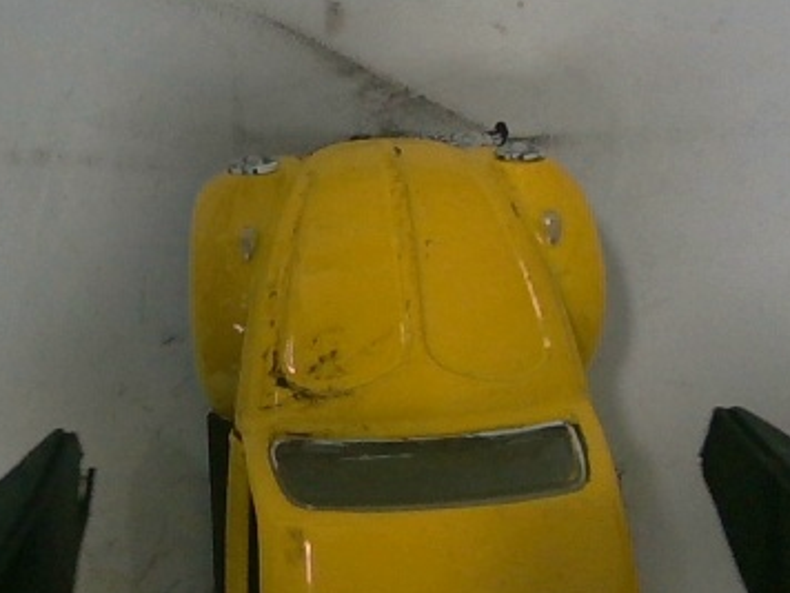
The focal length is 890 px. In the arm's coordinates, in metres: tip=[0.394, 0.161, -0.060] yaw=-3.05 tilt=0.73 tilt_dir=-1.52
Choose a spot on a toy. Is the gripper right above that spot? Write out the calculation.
Toy: at (418, 474)
Spot straight below the gripper: (354, 437)
Offset right in the image ≈ 0.004 m
Offset up in the image ≈ -0.003 m
Image right, in the arm's axes = (cos(yaw), sin(yaw)) = (cos(-3.05), sin(-3.05)) = (-0.996, -0.091)
Image up, in the arm's axes = (-sin(yaw), cos(yaw)) = (0.091, -0.996)
Move = offset right · image right + offset up · image up = 0.004 · (-0.996, -0.091) + (-0.003) · (0.091, -0.996) = (-0.004, 0.003) m
Target = tip + move = (0.394, 0.161) + (-0.004, 0.003) = (0.390, 0.164) m
Distance to move = √((-0.004)² + 0.003²) = 0.005 m
Lined up (within 0.02 m)? 0.005 < 0.02, so yes
